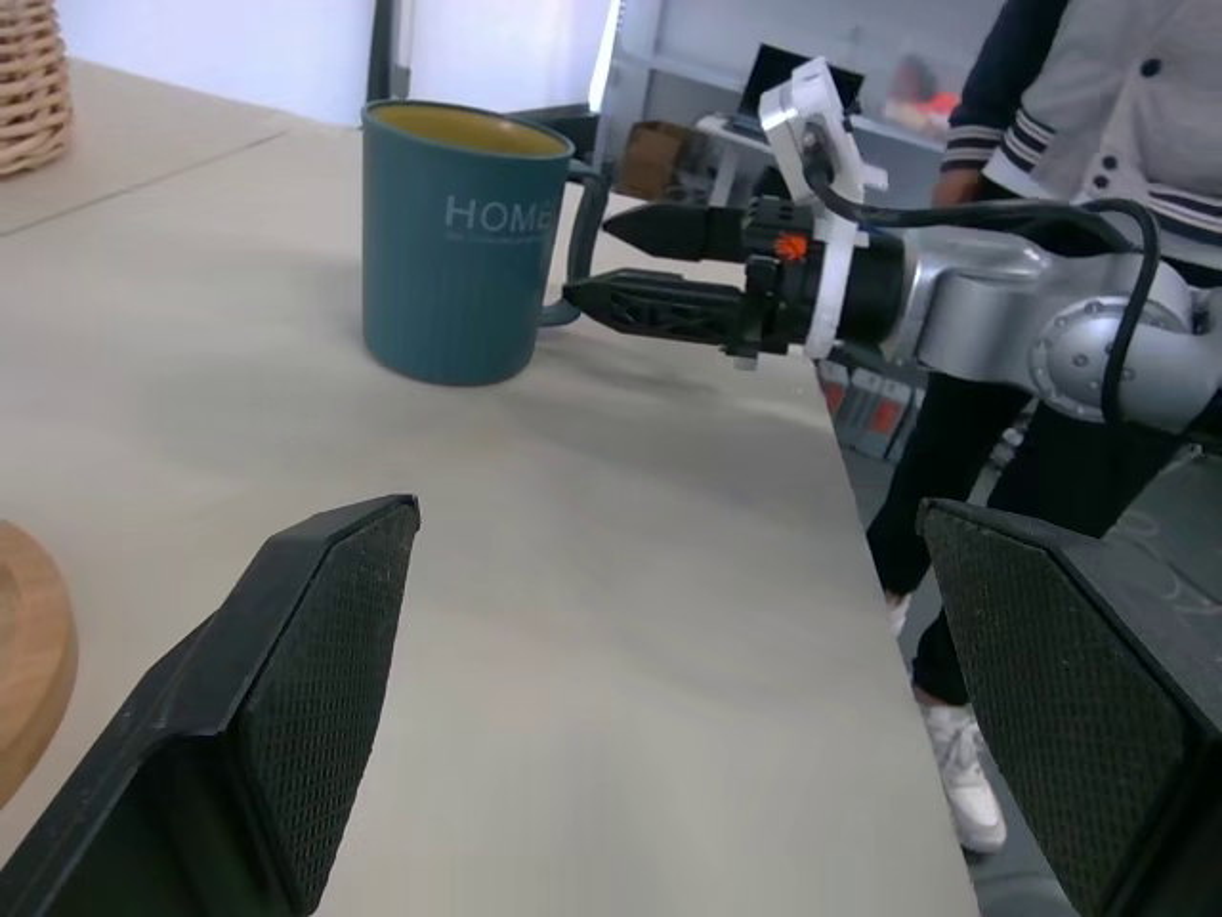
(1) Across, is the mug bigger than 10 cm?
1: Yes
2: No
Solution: 2
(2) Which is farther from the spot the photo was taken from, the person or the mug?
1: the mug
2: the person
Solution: 2
